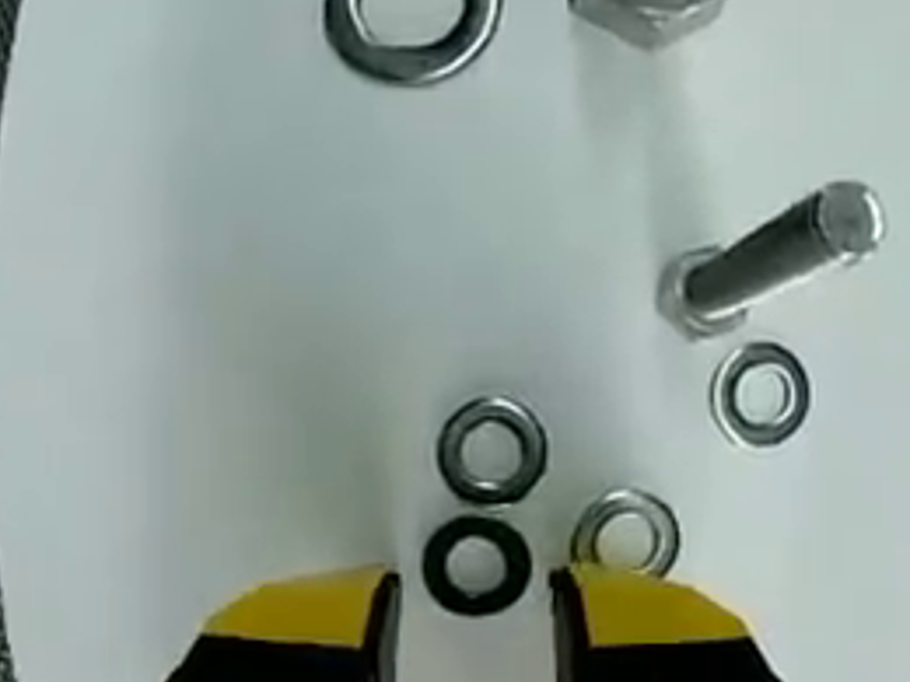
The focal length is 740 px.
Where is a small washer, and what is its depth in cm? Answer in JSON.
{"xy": [488, 410], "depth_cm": 12.8}
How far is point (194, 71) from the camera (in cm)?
14.5
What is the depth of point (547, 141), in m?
0.14
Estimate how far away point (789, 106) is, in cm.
13.5
